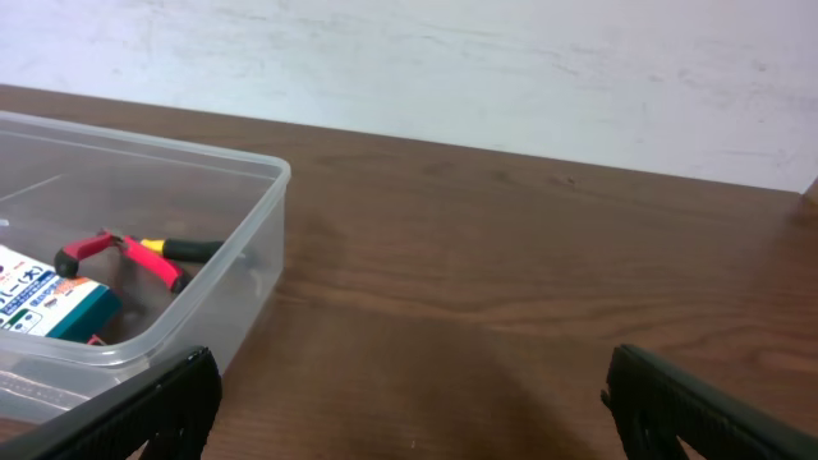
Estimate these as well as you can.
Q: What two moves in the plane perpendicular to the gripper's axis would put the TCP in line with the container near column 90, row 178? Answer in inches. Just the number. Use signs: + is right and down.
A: -10.6, 1.4
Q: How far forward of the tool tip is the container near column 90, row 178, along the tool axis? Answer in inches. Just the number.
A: 10.3
